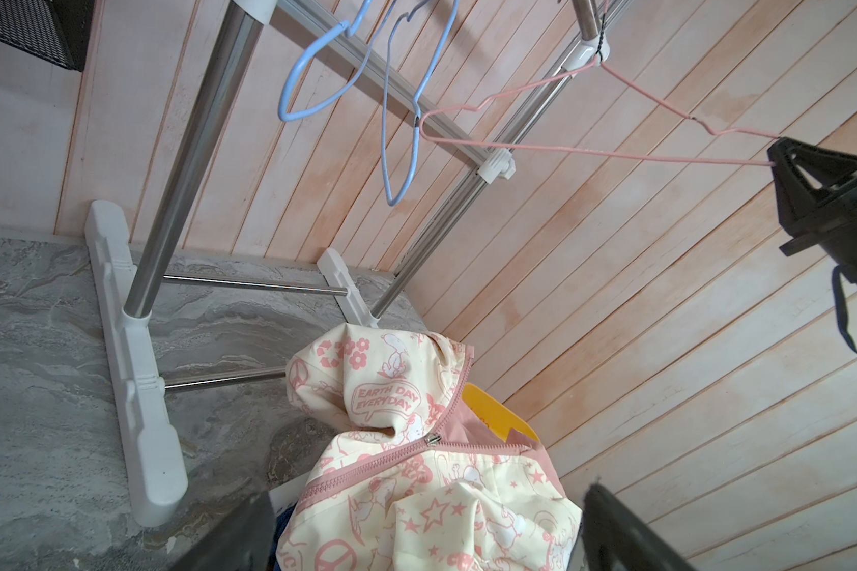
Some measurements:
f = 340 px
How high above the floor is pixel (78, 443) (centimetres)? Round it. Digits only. 0
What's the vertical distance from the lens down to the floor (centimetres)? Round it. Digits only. 41
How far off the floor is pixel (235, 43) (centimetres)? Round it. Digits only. 34
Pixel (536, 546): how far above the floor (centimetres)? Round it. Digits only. 21
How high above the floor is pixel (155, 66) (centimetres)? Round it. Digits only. 22
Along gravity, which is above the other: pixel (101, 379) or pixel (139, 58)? pixel (139, 58)
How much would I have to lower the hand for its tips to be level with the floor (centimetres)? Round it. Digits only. 34
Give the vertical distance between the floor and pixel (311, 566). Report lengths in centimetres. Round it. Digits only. 14
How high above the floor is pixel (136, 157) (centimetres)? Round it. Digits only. 11
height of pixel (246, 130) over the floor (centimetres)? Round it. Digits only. 19
